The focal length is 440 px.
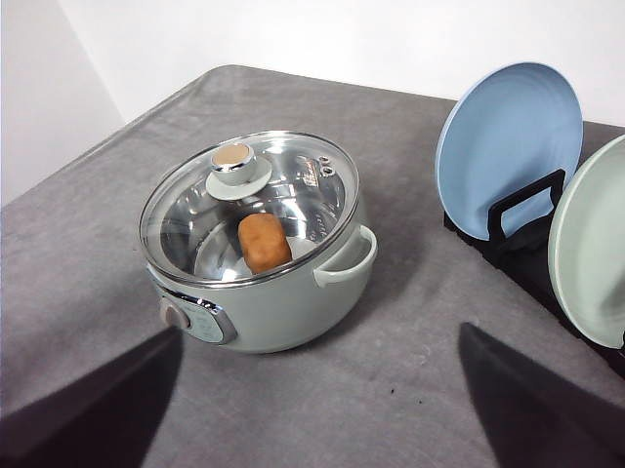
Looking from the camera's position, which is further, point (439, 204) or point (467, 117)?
point (439, 204)

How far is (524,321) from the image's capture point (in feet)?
1.538

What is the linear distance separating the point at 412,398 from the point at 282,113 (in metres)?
0.613

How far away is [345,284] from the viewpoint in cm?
43.7

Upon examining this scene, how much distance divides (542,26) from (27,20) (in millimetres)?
1333

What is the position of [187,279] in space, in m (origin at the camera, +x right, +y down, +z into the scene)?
(-0.126, 0.044, 0.417)

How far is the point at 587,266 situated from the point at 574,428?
0.395 metres

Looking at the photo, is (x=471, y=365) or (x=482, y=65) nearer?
(x=471, y=365)

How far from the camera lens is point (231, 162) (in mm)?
434

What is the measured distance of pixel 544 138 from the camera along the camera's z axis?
52.4 centimetres

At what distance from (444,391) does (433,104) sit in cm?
53.5

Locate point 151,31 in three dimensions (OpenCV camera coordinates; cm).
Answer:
(-44.6, -53.2, 117.2)

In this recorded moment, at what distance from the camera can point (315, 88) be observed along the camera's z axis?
0.916 meters

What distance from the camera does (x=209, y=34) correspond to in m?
1.060

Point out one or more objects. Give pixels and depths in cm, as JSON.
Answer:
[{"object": "lidded steamer", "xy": [283, 314], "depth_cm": 42.4}]

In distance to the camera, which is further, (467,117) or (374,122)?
(374,122)

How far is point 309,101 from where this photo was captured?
0.881 meters

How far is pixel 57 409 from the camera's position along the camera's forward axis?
7.9 cm
